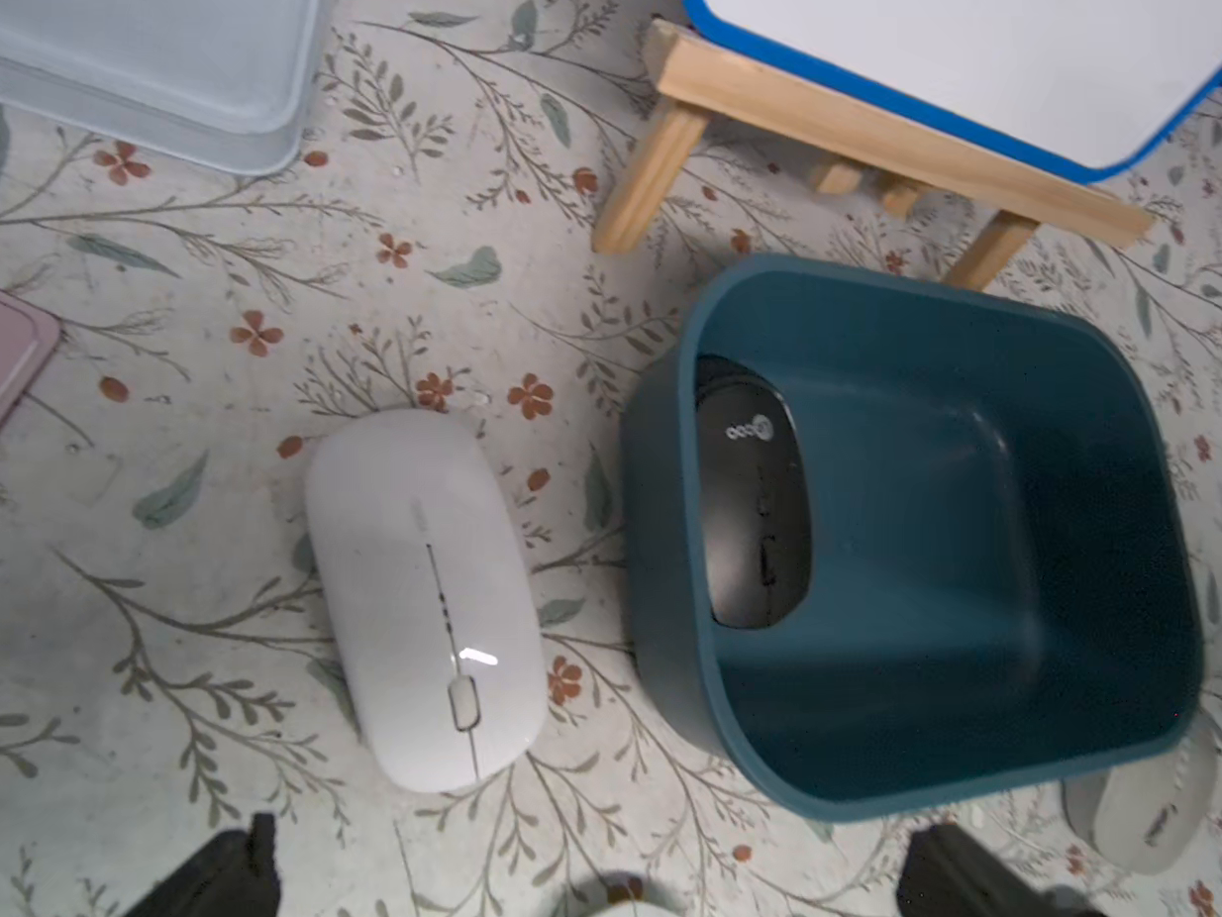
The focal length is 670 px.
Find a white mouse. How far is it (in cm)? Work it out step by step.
Location: (412, 523)
Opposite edges: (331, 622), (525, 572)
Span in the image = √((525 - 331)² + (622 - 572)²) = 200 px
True span ≈ 5.6 cm
Depth = focal length × true span / span in the image = 670 × 5.6 / 200 = 18.8 cm
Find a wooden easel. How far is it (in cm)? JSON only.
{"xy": [709, 81], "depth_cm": 19.7}
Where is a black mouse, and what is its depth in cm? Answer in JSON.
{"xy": [755, 511], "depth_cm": 23.9}
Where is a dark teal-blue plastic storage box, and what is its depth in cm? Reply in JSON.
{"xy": [986, 651], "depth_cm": 30.8}
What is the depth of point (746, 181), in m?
0.311
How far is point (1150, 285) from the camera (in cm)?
43.9
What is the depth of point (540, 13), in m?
0.283
